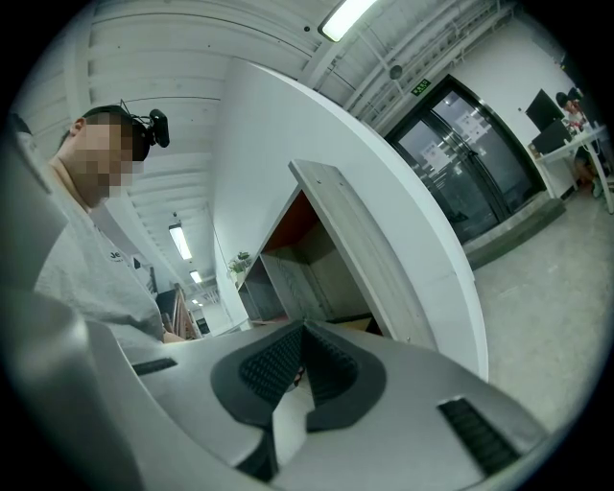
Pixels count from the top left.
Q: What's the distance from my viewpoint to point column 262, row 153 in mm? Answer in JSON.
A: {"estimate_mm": 509}
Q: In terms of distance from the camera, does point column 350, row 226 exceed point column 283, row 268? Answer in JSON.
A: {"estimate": false}
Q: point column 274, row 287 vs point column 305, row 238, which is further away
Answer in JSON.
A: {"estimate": "point column 305, row 238"}
